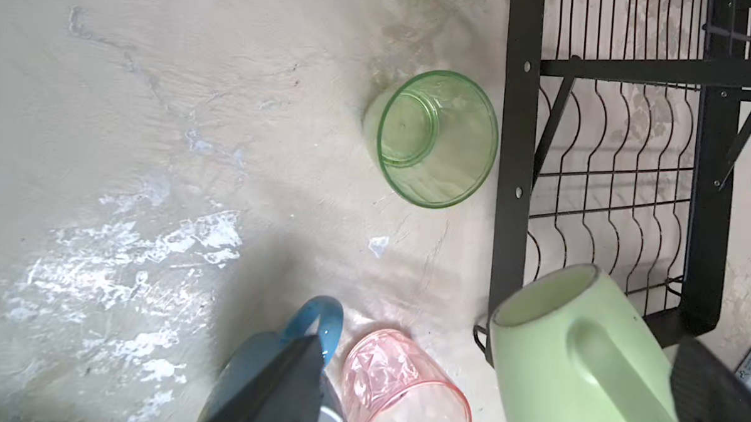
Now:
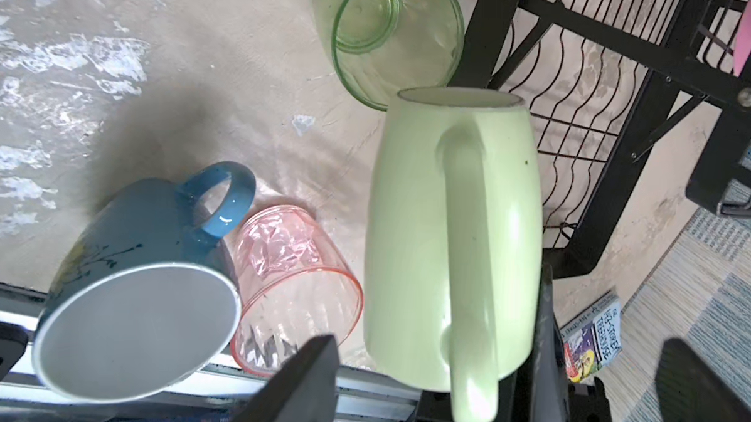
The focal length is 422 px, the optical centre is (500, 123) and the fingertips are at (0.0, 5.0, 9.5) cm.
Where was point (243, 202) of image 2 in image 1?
[335, 332]
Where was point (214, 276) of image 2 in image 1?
[321, 414]
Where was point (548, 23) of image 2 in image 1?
[571, 79]
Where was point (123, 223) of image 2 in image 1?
[240, 382]
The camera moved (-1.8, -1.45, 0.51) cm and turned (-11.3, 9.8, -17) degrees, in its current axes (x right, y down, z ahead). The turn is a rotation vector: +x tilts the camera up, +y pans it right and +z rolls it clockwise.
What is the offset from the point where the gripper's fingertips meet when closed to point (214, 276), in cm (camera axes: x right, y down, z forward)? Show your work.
Match in image 1: (321, 414)
Lens distortion: small, but non-square pixels can throw off triangulation
Estimated depth ≈ 24.3 cm
Right of the camera ≈ -16.5 cm
Down from the camera ≈ 8.3 cm
Offset = (right, down, depth) − fingertips = (-16.5, 8.3, 24.3) − (0.0, 5.0, 9.5) = (-16.5, 3.3, 14.8) cm
Would closing now pinch that exact spot? no
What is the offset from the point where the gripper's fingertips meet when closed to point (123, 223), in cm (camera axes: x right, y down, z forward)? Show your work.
Match in image 1: (240, 382)
Lens distortion: small, but non-square pixels can throw off triangulation
Estimated depth ≈ 22.9 cm
Right of the camera ≈ -20.5 cm
Down from the camera ≈ 5.1 cm
Offset = (right, down, depth) − fingertips = (-20.5, 5.1, 22.9) − (0.0, 5.0, 9.5) = (-20.5, 0.1, 13.4) cm
Would closing now pinch that exact spot? no
